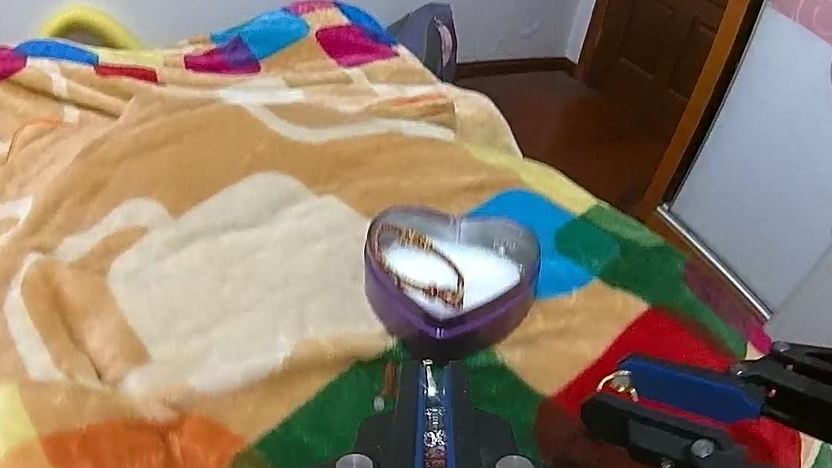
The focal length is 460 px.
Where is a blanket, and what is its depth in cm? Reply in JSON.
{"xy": [141, 320], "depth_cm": 22.5}
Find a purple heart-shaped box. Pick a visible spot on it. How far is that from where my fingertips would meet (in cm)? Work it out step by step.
Where the fingertips would meet: at (435, 380), depth ≈ 13.1 cm
Purple heart-shaped box: at (458, 333), depth ≈ 22.0 cm
Forward = object depth − fingertip depth = 22.0 − 13.1 = 8.9 cm
Right of the fingertips ≈ 1.1 cm
Down from the fingertips ≈ 0.1 cm
Total distance = √(forward² + right² + down²) = √(8.9² + 1.1² + 0.1²) = 9.0 cm
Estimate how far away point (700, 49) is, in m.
1.46
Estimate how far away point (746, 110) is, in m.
0.92
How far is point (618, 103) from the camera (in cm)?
192.8
